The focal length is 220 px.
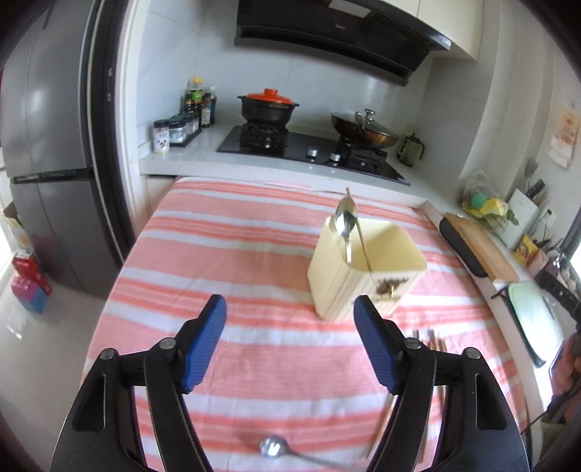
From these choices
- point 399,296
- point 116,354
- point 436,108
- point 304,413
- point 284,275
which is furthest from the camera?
point 436,108

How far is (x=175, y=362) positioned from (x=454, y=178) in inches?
45.05

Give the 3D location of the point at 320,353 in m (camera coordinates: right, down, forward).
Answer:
(0.046, 0.167, 0.301)

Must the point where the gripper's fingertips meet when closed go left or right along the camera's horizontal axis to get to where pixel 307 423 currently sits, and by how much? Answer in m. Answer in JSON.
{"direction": "right", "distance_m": 0.024}

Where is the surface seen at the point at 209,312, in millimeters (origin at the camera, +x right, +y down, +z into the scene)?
(-36, 32, 93)

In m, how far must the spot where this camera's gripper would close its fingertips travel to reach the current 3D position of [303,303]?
0.248

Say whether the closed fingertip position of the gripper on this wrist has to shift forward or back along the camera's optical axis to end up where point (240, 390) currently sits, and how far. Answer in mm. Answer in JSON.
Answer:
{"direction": "forward", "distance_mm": 108}

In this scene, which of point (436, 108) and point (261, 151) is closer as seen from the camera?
point (261, 151)

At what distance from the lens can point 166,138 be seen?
59.8 cm

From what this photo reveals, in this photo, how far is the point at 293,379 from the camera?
0.263 m

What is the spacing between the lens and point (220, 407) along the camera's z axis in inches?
8.43

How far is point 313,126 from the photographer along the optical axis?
42.72 inches

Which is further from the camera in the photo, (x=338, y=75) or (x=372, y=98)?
(x=372, y=98)

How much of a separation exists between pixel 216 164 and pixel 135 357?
2.049 ft

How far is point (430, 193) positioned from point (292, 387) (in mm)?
914

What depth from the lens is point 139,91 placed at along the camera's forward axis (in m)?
0.445

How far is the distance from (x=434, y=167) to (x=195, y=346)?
1.235 m

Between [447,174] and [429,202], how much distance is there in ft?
1.024

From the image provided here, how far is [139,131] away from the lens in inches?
20.59

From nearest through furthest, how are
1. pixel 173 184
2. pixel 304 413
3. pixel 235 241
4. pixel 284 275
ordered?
pixel 304 413 < pixel 284 275 < pixel 235 241 < pixel 173 184

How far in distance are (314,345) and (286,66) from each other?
1162 mm

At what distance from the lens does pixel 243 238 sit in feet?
1.511

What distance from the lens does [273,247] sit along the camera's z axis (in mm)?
456

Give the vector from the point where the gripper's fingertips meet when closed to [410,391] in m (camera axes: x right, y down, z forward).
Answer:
(0.039, 0.013, -0.080)

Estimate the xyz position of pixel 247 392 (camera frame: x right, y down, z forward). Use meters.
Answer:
(-0.053, 0.196, 0.239)

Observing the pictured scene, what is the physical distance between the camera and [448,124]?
0.795 meters

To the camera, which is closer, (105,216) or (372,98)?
(105,216)
